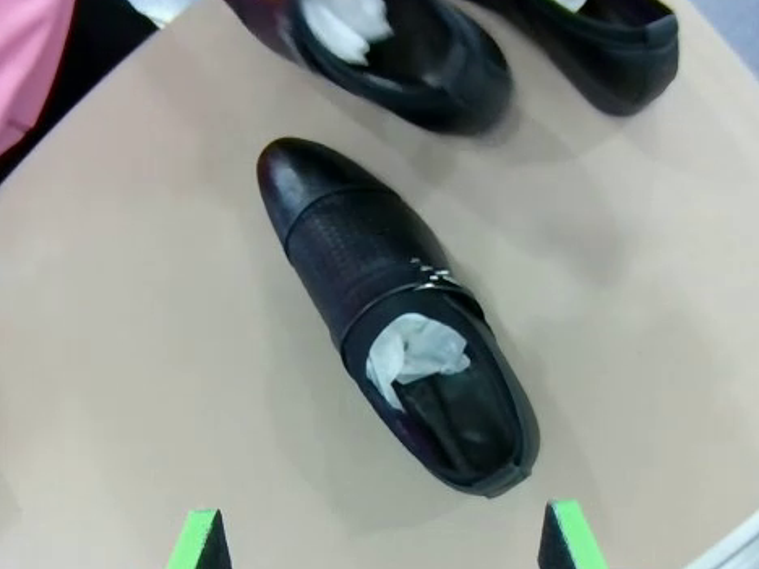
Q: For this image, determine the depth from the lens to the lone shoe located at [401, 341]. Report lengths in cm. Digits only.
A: 32.2
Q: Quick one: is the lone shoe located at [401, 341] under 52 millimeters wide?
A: Nope
